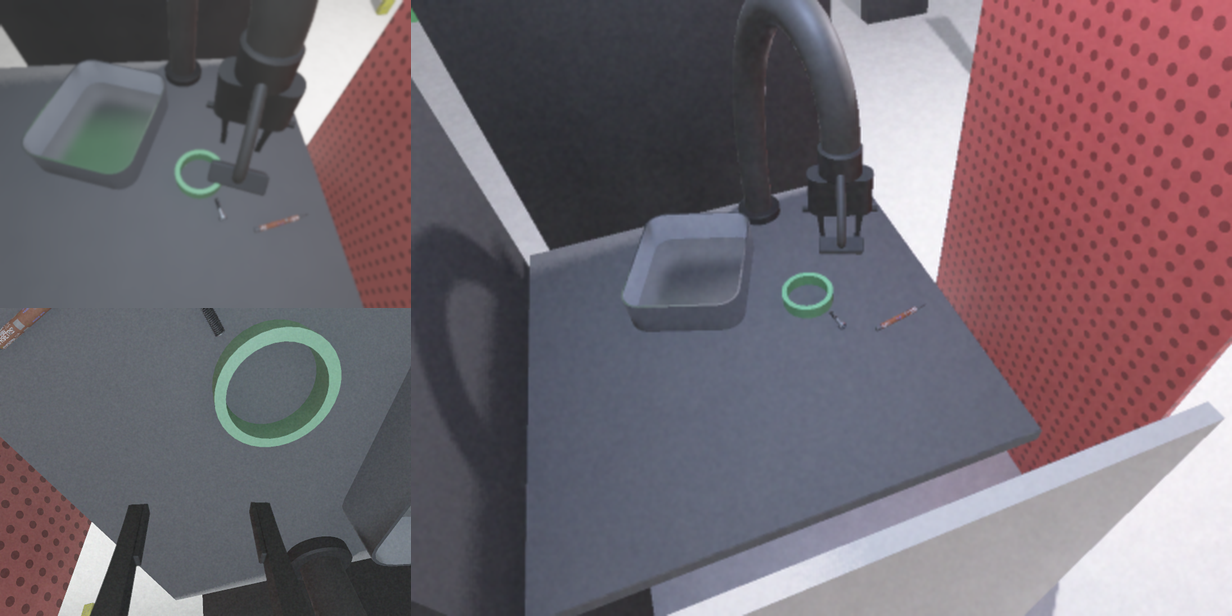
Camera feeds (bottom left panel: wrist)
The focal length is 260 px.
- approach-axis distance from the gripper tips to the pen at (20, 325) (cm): 10.9
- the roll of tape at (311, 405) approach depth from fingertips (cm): 11.0
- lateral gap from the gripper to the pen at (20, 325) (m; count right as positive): -0.114
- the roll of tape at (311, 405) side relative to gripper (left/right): right
